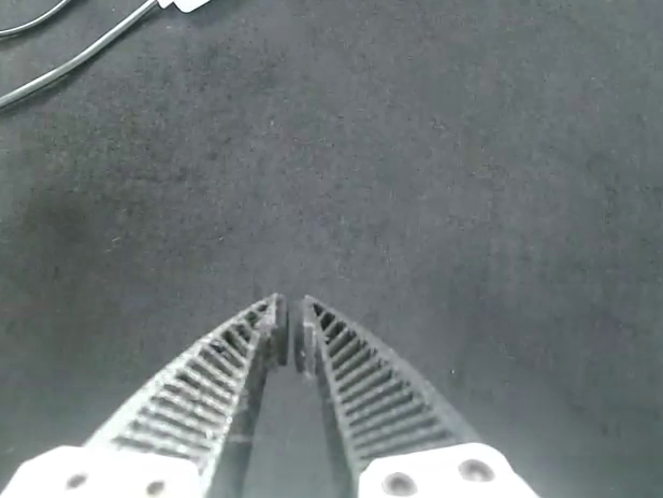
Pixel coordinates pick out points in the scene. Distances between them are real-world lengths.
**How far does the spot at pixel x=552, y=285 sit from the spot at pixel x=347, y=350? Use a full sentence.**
Measured point to point, the spot at pixel x=347, y=350 and the spot at pixel x=552, y=285 are 169 millimetres apart.

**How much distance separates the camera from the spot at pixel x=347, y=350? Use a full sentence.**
Relative to the camera, the spot at pixel x=347, y=350 sits at a depth of 109 millimetres.

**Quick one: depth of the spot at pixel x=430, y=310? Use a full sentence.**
The picture puts the spot at pixel x=430, y=310 at a depth of 236 millimetres.

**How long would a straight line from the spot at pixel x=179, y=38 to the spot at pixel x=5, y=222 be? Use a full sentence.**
The spot at pixel x=179, y=38 and the spot at pixel x=5, y=222 are 127 millimetres apart.

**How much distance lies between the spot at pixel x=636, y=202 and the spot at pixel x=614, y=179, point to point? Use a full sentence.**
The Euclidean distance from the spot at pixel x=636, y=202 to the spot at pixel x=614, y=179 measures 16 millimetres.

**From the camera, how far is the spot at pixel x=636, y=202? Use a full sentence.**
The distance from the camera to the spot at pixel x=636, y=202 is 253 millimetres.

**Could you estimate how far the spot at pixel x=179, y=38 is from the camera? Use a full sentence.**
From the viewpoint of this photo, the spot at pixel x=179, y=38 is 256 millimetres away.

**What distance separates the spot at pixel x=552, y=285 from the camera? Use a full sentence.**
The spot at pixel x=552, y=285 has a depth from the camera of 242 millimetres.

